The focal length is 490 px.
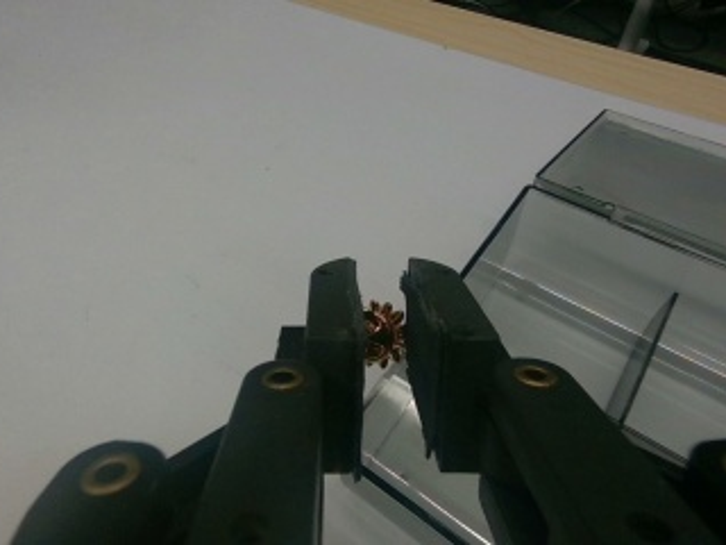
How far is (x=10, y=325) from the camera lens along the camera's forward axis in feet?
0.689

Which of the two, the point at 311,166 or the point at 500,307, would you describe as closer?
the point at 500,307

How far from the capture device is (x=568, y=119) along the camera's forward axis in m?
0.289

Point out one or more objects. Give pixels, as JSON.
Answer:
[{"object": "clear plastic compartment box", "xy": [654, 273]}]

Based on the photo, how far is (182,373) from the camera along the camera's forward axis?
7.62 inches

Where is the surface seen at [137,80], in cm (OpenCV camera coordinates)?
(-15.9, -13.5, 33.7)

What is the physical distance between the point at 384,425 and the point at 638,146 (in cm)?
19.7

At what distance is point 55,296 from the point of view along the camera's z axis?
219mm

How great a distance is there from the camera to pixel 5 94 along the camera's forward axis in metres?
0.333

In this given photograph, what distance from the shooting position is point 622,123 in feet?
0.893

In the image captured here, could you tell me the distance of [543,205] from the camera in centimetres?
18.9

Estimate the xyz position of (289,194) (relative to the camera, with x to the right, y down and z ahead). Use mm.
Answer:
(-39, -41, 257)

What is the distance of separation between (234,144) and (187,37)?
0.498 feet

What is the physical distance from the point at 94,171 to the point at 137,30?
177 mm

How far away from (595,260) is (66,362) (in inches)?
8.58

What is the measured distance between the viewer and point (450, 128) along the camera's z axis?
0.288 metres

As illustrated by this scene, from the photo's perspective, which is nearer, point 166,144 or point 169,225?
point 169,225

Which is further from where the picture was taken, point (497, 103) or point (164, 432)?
point (497, 103)
